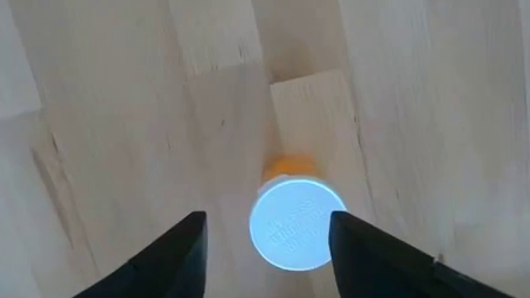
Is the gripper lined up with the white cap to within 1 cm? (yes/no) no
Estimate how much forward motion is left before the fingertips come level with the white cap. Give it in cm. 6.4 cm
